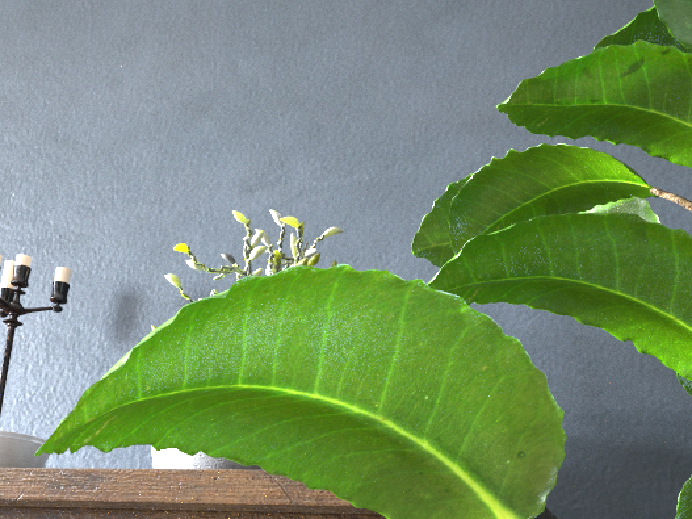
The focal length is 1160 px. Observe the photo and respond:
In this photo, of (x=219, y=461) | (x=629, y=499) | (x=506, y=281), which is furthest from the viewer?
(x=629, y=499)

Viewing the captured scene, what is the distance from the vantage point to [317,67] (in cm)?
203

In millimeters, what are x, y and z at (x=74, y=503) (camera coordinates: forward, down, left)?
(1350, 287, 319)

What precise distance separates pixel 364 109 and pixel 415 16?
0.18 m

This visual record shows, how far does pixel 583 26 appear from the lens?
1876 millimetres

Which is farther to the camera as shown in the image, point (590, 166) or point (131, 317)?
point (131, 317)

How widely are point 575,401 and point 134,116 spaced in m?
0.97

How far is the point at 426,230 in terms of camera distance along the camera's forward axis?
1200 mm

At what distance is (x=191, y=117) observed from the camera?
6.84 feet

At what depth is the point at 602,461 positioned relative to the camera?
63.3 inches

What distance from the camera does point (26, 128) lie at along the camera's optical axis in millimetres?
2212

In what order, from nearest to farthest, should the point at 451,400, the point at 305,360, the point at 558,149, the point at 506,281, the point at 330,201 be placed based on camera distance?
1. the point at 305,360
2. the point at 451,400
3. the point at 506,281
4. the point at 558,149
5. the point at 330,201

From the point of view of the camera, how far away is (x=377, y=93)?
1.97 m

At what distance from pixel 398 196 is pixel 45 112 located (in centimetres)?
75

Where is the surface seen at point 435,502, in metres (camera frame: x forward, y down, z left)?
(0.60, 0.13, -0.05)

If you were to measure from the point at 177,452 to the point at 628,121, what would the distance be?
2.41ft

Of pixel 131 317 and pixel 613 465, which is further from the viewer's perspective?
pixel 131 317

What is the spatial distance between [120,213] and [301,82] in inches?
15.5

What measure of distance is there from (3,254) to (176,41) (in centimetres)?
50

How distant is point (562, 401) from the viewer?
5.44 ft

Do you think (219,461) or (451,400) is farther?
(219,461)

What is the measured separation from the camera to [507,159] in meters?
1.06

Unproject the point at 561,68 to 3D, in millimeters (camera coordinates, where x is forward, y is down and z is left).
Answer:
(898, -144, -164)
